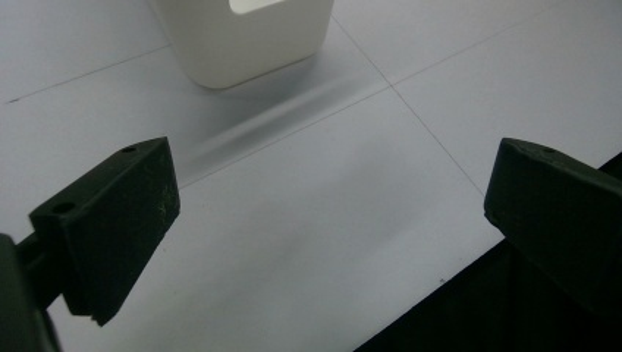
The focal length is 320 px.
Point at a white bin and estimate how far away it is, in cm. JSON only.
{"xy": [242, 37], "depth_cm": 15.6}
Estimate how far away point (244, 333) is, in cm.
13.7
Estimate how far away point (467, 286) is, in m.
0.153
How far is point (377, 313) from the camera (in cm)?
14.5
